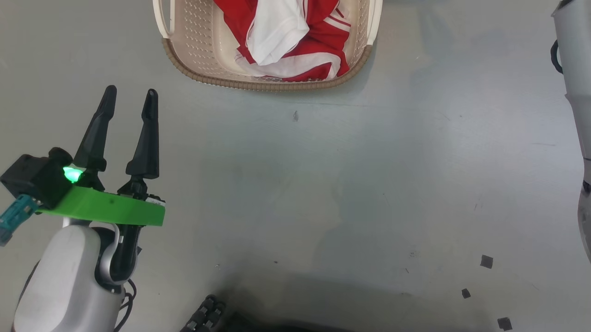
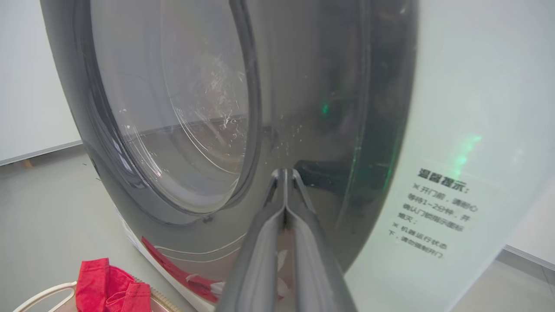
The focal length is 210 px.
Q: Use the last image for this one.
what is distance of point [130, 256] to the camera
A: roughly 0.606 m
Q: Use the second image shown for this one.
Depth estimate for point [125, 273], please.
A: roughly 0.374 m
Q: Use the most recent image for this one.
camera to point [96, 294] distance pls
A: roughly 0.352 m
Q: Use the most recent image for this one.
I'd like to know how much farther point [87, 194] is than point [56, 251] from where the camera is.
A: roughly 0.242 m
